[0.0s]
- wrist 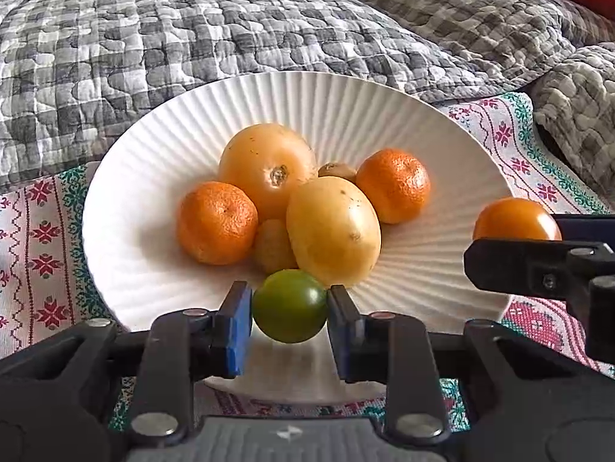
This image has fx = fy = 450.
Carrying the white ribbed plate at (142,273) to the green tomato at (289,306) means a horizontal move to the right in the frame.
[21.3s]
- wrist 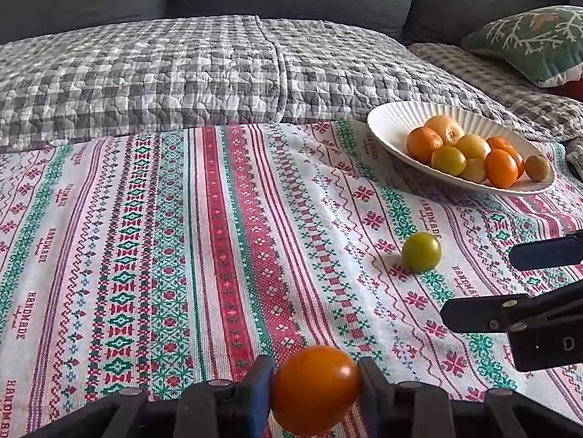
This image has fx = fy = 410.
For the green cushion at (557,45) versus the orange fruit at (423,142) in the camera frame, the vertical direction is up.
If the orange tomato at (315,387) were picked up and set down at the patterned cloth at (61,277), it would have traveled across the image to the left.
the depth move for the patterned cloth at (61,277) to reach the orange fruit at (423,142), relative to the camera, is farther
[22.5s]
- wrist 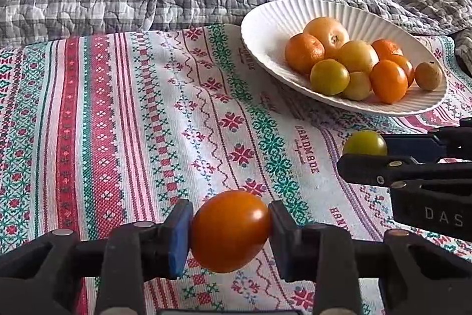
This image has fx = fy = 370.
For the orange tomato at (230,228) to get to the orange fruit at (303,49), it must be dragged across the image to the right.
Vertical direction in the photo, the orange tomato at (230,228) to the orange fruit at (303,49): up.
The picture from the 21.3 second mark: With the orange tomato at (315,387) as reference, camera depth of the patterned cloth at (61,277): farther.
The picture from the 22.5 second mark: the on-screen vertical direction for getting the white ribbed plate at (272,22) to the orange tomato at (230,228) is down
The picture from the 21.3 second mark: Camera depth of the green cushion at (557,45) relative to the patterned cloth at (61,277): farther.
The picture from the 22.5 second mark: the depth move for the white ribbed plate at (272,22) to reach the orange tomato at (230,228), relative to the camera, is closer
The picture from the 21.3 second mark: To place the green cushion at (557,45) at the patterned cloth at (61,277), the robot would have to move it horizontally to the left in the image.
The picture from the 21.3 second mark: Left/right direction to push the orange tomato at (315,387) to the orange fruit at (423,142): right.
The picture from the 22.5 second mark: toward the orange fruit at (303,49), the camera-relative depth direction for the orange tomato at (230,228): farther
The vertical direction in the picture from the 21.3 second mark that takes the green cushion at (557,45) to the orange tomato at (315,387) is down.
